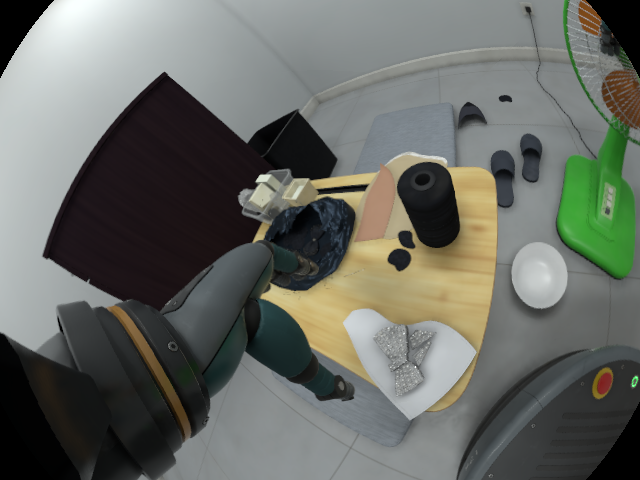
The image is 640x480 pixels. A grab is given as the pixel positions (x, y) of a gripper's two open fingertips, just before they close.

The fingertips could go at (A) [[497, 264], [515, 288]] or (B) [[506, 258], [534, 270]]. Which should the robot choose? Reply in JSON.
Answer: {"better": "B", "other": "finger_hits_object"}

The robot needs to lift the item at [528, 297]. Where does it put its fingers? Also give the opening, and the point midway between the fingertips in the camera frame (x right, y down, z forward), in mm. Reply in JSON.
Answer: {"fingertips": [[519, 245], [537, 268]], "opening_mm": 80, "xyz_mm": [526, 43, 363]}

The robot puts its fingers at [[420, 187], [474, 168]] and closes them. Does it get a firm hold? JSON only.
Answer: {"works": false, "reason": "finger_hits_object"}

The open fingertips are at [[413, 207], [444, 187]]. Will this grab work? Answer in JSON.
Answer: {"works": false, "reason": "too_narrow"}

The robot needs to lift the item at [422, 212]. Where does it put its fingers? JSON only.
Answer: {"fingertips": [[397, 206], [460, 186]]}

